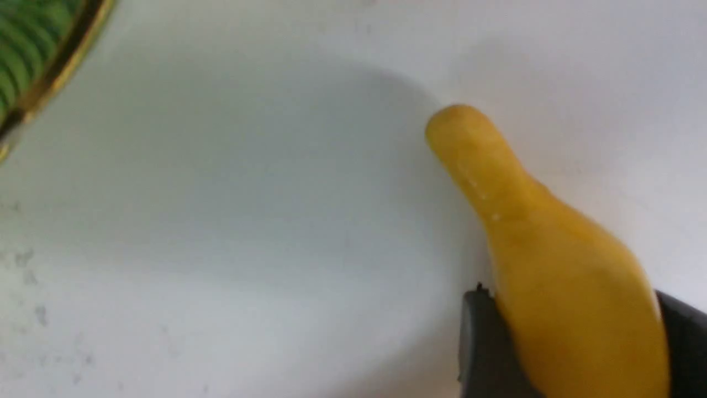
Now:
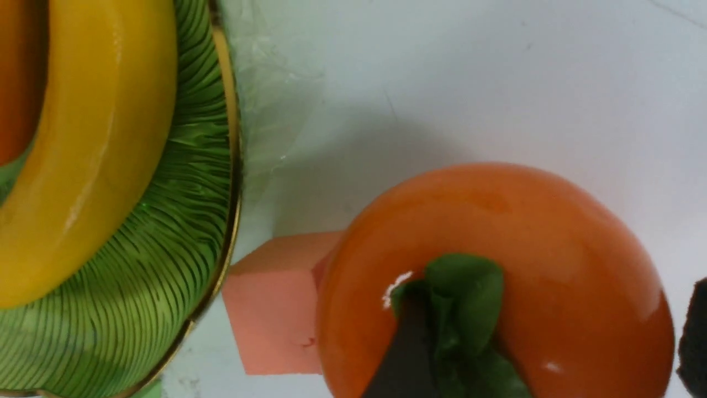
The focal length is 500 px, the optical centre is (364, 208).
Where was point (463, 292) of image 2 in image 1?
moved
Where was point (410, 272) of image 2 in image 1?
out of view
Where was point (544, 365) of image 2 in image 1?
out of view
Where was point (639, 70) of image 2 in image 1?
out of view
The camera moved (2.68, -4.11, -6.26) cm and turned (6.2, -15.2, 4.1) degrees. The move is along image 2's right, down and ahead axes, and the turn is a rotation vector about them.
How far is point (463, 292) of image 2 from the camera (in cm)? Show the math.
In image 1: it moved, so can't triangulate
Depth: about 10.2 cm
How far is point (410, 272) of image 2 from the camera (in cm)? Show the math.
In image 1: out of view, so can't triangulate
Depth: about 10.9 cm
